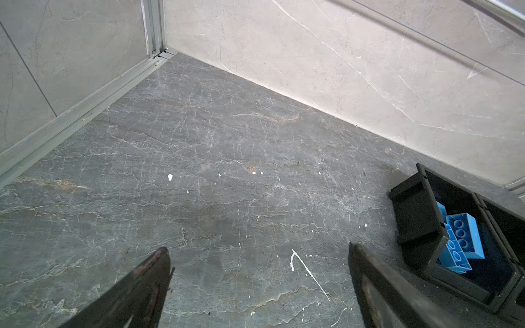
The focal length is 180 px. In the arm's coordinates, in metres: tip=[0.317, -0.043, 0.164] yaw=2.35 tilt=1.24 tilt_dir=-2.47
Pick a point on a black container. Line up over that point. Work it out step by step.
Black container: at (414, 220)
Where the gripper would land: (218, 305)
Offset right in the image ≈ 0.308 m
Offset up in the image ≈ 0.110 m
Image right, in the arm's axes = (cos(yaw), sin(yaw)) = (cos(2.35), sin(2.35)) = (-0.703, 0.711)
Image up, in the arm's axes = (-sin(yaw), cos(yaw)) = (-0.711, -0.703)
Move = offset right × image right + offset up × image up = 0.308 × (-0.703, 0.711) + 0.110 × (-0.711, -0.703) = (-0.295, 0.142) m
Goal = tip + move = (0.317, -0.043) + (-0.295, 0.142) = (0.022, 0.099) m
Distance to move = √((-0.295)² + 0.142²) = 0.327 m
Lined up before moving (within 0.02 m)? 0.327 ≥ 0.02, so no
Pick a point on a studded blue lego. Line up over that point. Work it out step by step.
Studded blue lego: at (462, 222)
Where the gripper would land: (218, 305)
Offset right in the image ≈ 0.385 m
Offset up in the image ≈ 0.106 m
Image right, in the arm's axes = (cos(yaw), sin(yaw)) = (cos(2.35), sin(2.35)) = (-0.703, 0.711)
Image up, in the arm's axes = (-sin(yaw), cos(yaw)) = (-0.711, -0.703)
Move = offset right × image right + offset up × image up = 0.385 × (-0.703, 0.711) + 0.106 × (-0.711, -0.703) = (-0.346, 0.199) m
Goal = tip + move = (0.317, -0.043) + (-0.346, 0.199) = (-0.029, 0.156) m
Distance to move = √((-0.346)² + 0.199²) = 0.399 m
Lined up before moving (within 0.02 m)? 0.399 ≥ 0.02, so no
